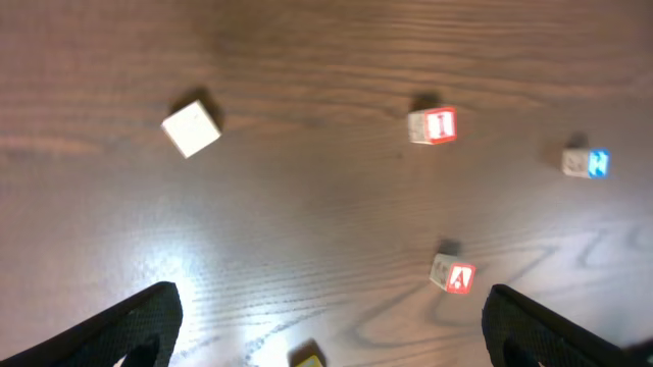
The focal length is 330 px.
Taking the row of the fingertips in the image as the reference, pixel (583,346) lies below it.
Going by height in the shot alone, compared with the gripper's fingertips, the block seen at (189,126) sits higher.
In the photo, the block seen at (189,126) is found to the left of the gripper.
